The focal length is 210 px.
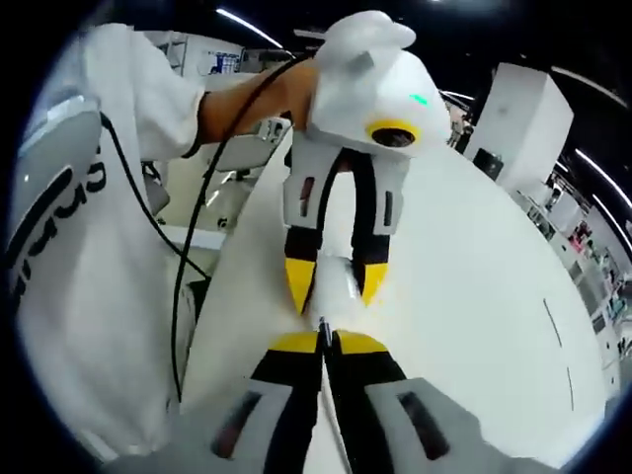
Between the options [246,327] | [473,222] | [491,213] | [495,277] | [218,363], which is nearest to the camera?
[218,363]

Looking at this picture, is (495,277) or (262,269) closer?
(262,269)

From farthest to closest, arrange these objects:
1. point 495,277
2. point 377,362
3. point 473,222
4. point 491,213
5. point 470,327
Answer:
point 491,213 → point 473,222 → point 495,277 → point 470,327 → point 377,362

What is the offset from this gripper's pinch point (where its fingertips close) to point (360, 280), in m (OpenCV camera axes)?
(0.016, -0.022, 0.039)

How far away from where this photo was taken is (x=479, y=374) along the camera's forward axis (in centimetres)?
13.0

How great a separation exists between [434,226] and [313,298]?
0.810 feet

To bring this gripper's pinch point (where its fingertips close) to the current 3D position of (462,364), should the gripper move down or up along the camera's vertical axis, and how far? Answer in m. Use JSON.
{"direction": "down", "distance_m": 0.061}

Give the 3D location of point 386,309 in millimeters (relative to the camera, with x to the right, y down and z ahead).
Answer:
(53, 62, 174)

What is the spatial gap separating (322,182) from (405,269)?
0.463 feet

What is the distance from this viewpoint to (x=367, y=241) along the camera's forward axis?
0.158 meters

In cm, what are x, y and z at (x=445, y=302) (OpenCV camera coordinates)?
(12.8, 6.7, 19.2)

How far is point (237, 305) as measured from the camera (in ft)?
0.475

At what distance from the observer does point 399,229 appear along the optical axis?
271 millimetres

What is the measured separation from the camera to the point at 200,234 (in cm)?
37.6

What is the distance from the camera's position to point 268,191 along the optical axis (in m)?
0.267

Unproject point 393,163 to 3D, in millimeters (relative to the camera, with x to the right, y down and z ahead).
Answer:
(51, -60, 148)

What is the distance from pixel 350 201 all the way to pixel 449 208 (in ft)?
0.791

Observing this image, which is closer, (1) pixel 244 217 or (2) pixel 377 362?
(2) pixel 377 362

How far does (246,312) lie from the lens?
0.469ft

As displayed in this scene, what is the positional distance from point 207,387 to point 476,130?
147.25 inches

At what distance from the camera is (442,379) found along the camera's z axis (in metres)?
0.127

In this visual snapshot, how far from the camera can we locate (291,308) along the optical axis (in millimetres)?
155

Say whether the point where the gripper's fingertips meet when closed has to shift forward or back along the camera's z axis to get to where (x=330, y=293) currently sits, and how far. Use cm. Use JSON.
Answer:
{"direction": "forward", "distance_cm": 3.0}

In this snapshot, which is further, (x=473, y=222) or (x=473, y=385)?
(x=473, y=222)

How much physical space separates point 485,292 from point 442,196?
0.907ft

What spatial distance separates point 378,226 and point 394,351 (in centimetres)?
10.1

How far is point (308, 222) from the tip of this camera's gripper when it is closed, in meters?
0.073
